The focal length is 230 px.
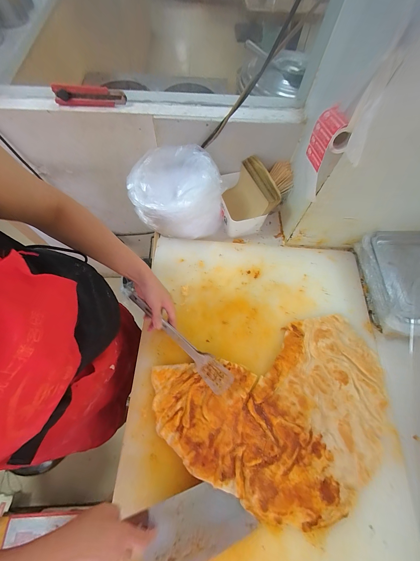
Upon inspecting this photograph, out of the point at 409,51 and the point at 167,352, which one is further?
the point at 167,352

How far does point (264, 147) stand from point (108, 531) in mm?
841

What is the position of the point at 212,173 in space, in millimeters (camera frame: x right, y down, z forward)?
(6, -267, 561)

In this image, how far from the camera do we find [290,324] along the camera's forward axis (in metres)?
0.574

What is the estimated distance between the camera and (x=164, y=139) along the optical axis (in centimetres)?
58.5

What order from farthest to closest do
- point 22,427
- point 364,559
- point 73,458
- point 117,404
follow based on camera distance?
point 73,458 > point 117,404 > point 364,559 > point 22,427

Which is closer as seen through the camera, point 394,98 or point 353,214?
point 394,98

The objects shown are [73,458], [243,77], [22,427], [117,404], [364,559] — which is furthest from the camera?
[73,458]

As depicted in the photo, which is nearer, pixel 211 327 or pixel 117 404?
pixel 211 327

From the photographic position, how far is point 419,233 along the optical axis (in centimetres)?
60.6

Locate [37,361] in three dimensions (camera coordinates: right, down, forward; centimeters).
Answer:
(-18.9, 8.8, 24.6)

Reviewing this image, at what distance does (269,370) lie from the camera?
1.736ft

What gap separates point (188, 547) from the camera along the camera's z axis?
0.386 m

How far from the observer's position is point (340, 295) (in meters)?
0.606

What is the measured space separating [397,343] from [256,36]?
1.972 meters

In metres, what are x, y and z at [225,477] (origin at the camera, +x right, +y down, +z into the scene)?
(0.029, 0.381, 0.437)

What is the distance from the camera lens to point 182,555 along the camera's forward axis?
37.8 cm

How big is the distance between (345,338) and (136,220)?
791 millimetres

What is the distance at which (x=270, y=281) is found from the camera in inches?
24.70

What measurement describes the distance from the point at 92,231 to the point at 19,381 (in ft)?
0.871

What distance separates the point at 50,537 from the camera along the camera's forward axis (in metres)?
0.298

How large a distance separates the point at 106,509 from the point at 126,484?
0.316 feet

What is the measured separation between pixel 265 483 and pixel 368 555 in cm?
20.9
